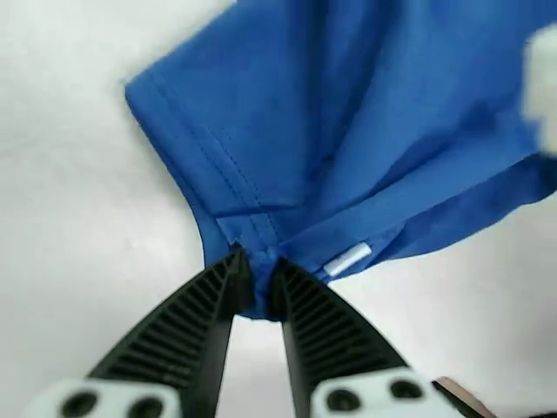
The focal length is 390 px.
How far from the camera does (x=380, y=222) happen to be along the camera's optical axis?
16.8 centimetres

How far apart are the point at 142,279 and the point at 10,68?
11.8 centimetres

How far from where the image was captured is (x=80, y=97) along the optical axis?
18.1cm

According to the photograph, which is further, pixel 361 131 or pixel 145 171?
pixel 145 171

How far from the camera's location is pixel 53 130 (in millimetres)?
186

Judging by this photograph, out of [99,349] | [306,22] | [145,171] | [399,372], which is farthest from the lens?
[99,349]

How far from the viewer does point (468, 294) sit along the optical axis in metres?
0.214

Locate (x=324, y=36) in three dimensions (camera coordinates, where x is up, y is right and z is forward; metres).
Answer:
(0.070, 0.018, 0.159)

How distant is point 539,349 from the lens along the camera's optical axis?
0.743ft

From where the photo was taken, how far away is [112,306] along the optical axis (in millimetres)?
221

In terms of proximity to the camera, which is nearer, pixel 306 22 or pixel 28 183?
pixel 306 22

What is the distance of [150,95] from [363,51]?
9.1 centimetres

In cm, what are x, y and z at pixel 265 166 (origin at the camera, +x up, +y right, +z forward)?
(1.9, -0.6, 17.8)

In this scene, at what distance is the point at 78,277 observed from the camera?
0.215 meters

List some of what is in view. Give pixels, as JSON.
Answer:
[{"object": "blue shirt", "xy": [347, 130]}]

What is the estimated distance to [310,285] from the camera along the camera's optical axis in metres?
0.112

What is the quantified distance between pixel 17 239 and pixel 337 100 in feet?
0.584

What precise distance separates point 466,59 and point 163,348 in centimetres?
15.2
